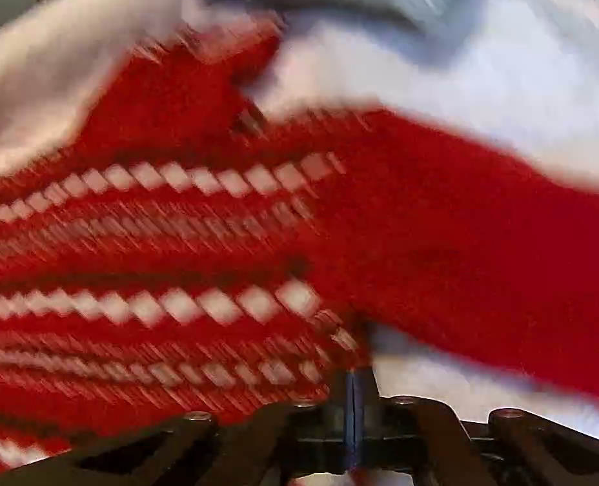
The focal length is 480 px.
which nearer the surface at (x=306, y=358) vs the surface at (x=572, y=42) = surface at (x=306, y=358)
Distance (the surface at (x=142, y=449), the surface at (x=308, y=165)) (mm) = 207
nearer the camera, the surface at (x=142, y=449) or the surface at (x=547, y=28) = surface at (x=142, y=449)
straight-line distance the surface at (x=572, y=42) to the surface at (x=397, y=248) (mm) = 223
